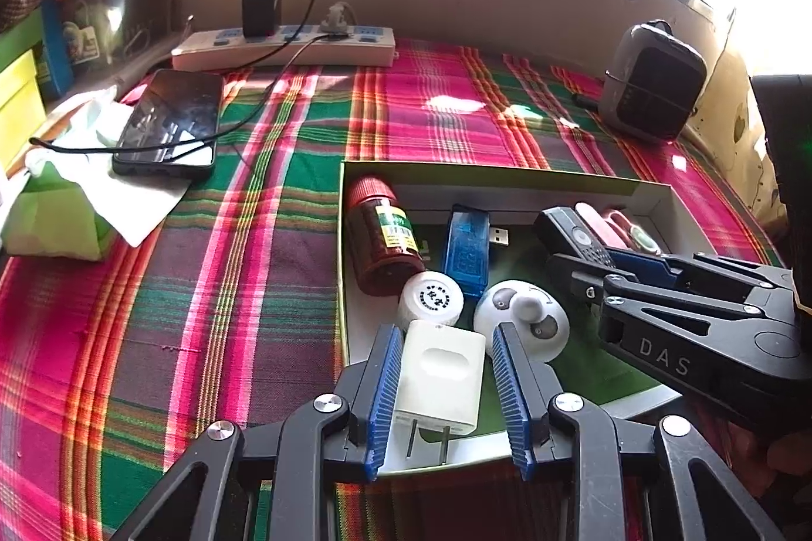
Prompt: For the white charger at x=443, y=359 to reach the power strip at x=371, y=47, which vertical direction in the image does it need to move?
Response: up

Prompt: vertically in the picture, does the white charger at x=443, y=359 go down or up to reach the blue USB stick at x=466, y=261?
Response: up

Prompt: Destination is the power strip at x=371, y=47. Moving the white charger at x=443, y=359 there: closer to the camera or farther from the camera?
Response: farther

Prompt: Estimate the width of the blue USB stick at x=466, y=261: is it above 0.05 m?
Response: no

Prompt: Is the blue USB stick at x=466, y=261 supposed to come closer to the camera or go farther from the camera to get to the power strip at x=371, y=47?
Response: farther

